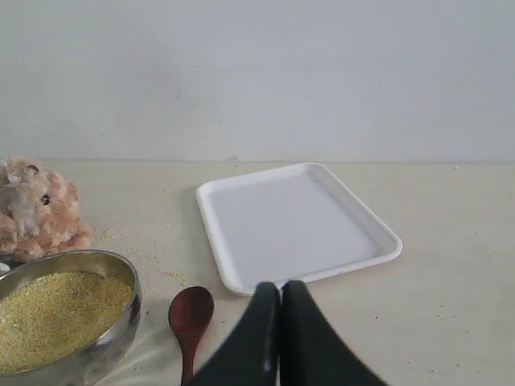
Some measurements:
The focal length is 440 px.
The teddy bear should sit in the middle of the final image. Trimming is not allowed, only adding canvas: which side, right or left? left
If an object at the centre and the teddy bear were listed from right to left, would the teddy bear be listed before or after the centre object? after
